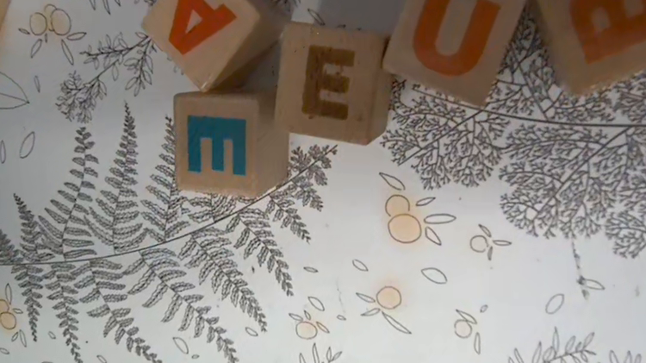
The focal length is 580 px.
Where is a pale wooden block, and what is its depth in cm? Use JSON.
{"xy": [462, 10], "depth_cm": 15.4}
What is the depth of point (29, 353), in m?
0.256
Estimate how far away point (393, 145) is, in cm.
19.4
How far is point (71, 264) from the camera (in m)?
0.241
